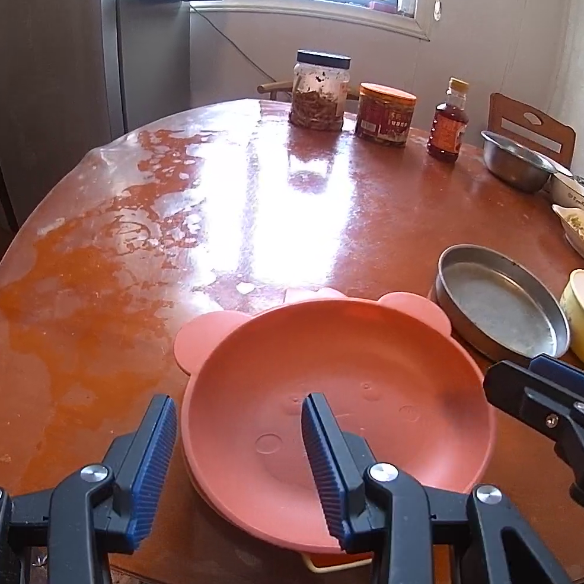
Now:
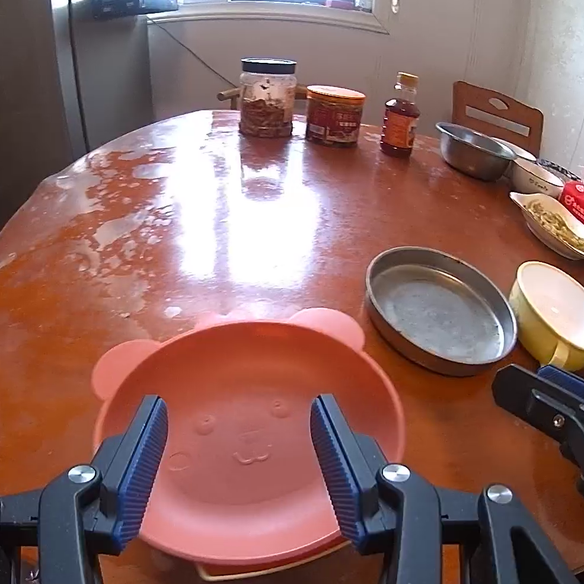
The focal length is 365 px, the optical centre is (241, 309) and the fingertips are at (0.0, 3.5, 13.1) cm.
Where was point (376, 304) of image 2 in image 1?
[450, 296]
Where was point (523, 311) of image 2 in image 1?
[576, 315]
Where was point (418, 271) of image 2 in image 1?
[478, 270]
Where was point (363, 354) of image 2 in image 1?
[453, 341]
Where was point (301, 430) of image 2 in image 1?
[393, 413]
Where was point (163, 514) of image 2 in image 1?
[252, 496]
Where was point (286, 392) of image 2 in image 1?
[374, 374]
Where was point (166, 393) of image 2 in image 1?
[251, 369]
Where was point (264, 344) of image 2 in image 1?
[355, 325]
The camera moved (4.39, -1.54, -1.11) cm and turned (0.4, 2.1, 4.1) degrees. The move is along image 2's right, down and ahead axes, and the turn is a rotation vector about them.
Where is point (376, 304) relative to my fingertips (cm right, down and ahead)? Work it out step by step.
In image 1: (450, 296)
Lens distortion: too large to triangulate
Depth ≈ 24.9 cm
Right of the camera ≈ 9.7 cm
Down from the camera ≈ -0.3 cm
Offset = (right, down, depth) - fingertips = (9.7, -0.3, 24.9) - (0.0, 3.5, 13.1) = (9.7, -3.8, 11.8) cm
Between the fingers? no
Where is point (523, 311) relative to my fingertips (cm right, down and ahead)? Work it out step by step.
In image 1: (576, 315)
Lens distortion: too large to triangulate
Depth ≈ 22.9 cm
Right of the camera ≈ 22.7 cm
Down from the camera ≈ 0.2 cm
Offset = (right, down, depth) - fingertips = (22.7, 0.2, 22.9) - (0.0, 3.5, 13.1) = (22.7, -3.3, 9.8) cm
Between the fingers? no
